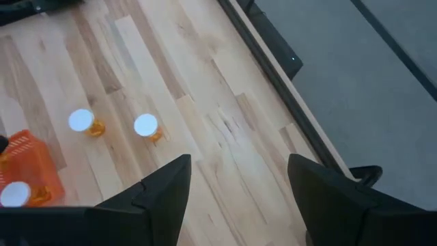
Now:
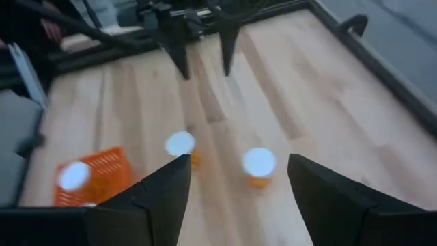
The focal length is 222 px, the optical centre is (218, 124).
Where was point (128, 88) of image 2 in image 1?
[14, 65]
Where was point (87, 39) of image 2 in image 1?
out of view
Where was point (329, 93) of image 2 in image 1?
[205, 54]
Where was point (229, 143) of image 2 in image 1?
[128, 108]
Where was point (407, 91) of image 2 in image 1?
[258, 48]
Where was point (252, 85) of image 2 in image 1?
[142, 51]
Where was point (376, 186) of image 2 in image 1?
[233, 125]
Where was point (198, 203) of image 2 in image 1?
[110, 160]
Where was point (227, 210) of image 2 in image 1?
[132, 160]
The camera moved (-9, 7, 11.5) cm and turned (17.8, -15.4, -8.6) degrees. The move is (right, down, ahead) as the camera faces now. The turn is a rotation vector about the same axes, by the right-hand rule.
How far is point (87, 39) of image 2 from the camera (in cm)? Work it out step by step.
Match in image 1: out of view, so can't triangulate
Estimated depth ~ 62.4 cm
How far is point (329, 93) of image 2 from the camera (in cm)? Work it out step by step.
Match in image 1: (205, 54)
Lens distortion: small
With the camera's turn undone = (205, 54) rotated by (-17.8, 15.4, 8.6) degrees = (270, 128)
Shift in x = 270 - 329 = -59 px
Pixels from centre = 270 - 218 = 52 px
Depth = (focal length * move right - pixels from centre * move ahead) / shift = (222 * (-9) - 52 * 11.5) / (-59) = (-1998 - 598) / (-59) = -2596 / (-59) = 44.0 cm
